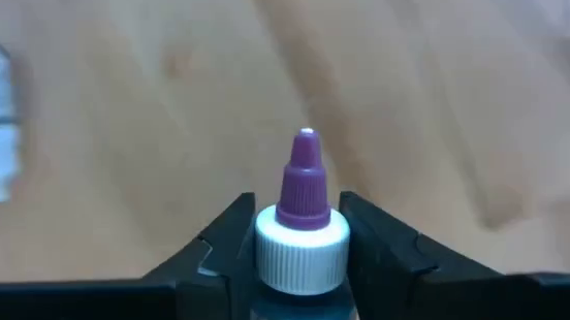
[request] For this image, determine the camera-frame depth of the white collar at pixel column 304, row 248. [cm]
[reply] 8.1
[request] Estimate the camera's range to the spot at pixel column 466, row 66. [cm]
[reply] 12.3
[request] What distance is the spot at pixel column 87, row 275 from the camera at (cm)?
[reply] 12.5
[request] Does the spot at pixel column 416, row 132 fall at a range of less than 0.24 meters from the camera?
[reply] Yes.
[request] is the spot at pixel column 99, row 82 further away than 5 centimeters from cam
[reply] Yes.
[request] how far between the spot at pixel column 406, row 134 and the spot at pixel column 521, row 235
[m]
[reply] 0.067
